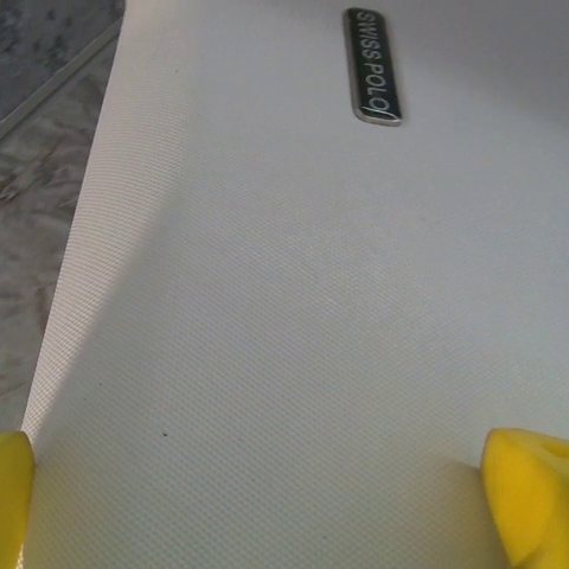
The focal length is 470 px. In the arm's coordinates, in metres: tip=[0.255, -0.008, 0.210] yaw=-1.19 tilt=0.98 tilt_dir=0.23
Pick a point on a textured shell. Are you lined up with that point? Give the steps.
Textured shell: pixel (340, 296)
Spot straight below the gripper: (257, 460)
Error right in the image ≈ 0.018 m
Error up in the image ≈ 0.037 m
Image right, in the arm's axes = (cos(yaw), sin(yaw)) = (cos(-1.19), sin(-1.19)) = (0.372, -0.928)
Image up, in the arm's axes = (-sin(yaw), cos(yaw)) = (0.928, 0.372)
Move = error right * image right + error up * image up = 0.018 * (0.372, -0.928) + 0.037 * (0.928, 0.372) = (0.041, -0.003) m
Target = tip + move = (0.255, -0.008) + (0.041, -0.003) = (0.296, -0.011) m
Length of the move = sqrt(0.041^2 + (-0.003)^2) = 0.041 m
Lined up (within 0.02 m)? 0.041 >= 0.02, so no
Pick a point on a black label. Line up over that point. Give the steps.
Black label: pixel (372, 65)
Spot straight below the gripper: (257, 460)
Error right in the image ≈ 0.035 m
Error up in the image ≈ 0.119 m
Image right, in the arm's axes = (cos(yaw), sin(yaw)) = (cos(-1.19), sin(-1.19)) = (0.372, -0.928)
Image up, in the arm's axes = (-sin(yaw), cos(yaw)) = (0.928, 0.372)
Move = error right * image right + error up * image up = 0.035 * (0.372, -0.928) + 0.119 * (0.928, 0.372) = (0.123, 0.012) m
Target = tip + move = (0.255, -0.008) + (0.123, 0.012) = (0.378, 0.004) m
Length of the move = sqrt(0.123^2 + 0.012^2) = 0.124 m
Lined up already (within 0.02 m)? 0.124 >= 0.02, so no
